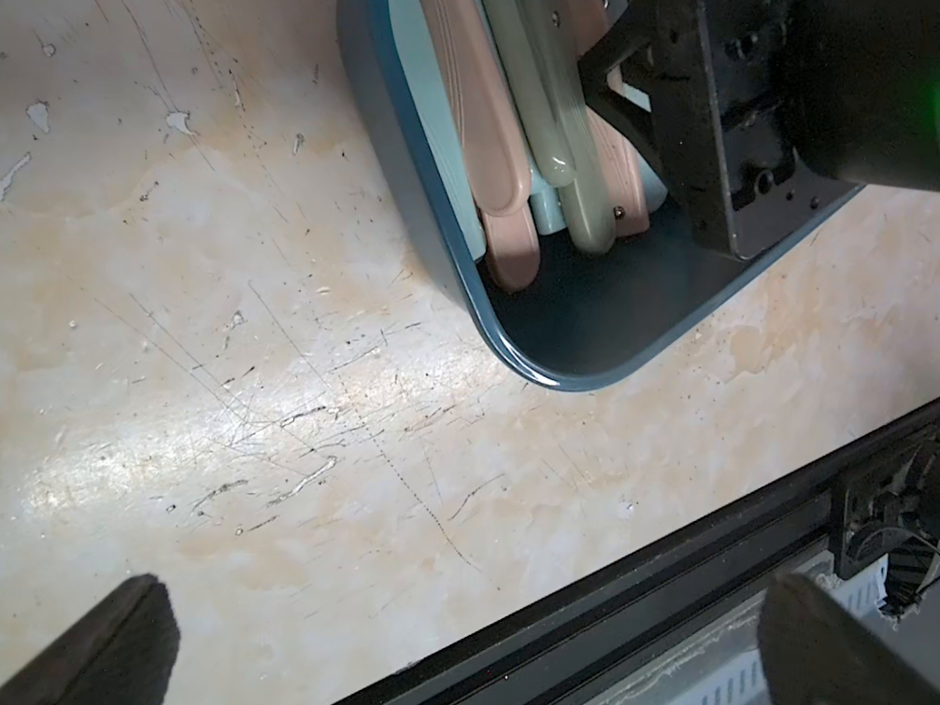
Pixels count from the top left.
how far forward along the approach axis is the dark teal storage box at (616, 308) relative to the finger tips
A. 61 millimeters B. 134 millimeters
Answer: B. 134 millimeters
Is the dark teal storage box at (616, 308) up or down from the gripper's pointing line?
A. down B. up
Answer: A. down
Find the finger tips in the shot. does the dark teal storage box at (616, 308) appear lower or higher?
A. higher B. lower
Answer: A. higher
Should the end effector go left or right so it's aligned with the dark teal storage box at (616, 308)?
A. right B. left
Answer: A. right
